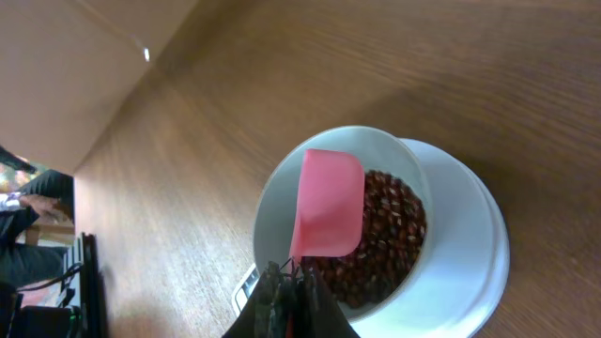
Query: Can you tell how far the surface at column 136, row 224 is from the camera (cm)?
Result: ~49.9 cm
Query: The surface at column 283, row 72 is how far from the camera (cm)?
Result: ~42.7 cm
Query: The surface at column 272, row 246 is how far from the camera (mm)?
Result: ~212 mm
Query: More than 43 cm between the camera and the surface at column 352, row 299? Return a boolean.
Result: false
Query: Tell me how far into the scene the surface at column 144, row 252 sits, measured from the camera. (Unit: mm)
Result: ~451 mm
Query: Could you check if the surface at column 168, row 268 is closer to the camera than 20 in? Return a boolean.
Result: true
